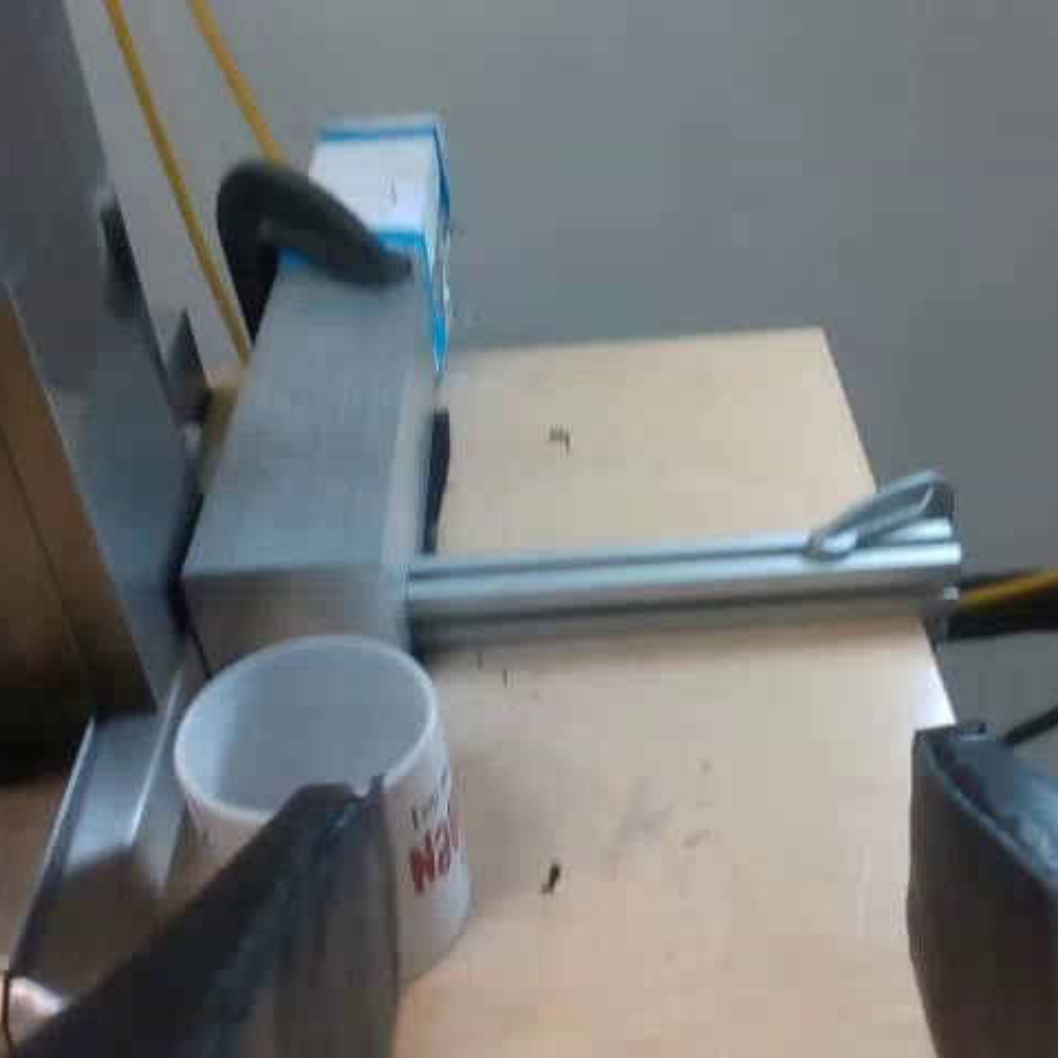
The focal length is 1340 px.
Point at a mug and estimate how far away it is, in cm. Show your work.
Position in the image: (309, 710)
Edge pixels: (205, 686), (465, 857)
Apparent size = √((465 − 205)² + (857 − 686)²) = 311 px
Actual size ≈ 10.6 cm
Distance = focal length × actual size ÷ apparent size = 1340 × 10.6 ÷ 311 = 45.7 cm
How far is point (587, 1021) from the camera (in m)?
0.451
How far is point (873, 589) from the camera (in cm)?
60.5
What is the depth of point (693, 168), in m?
1.361
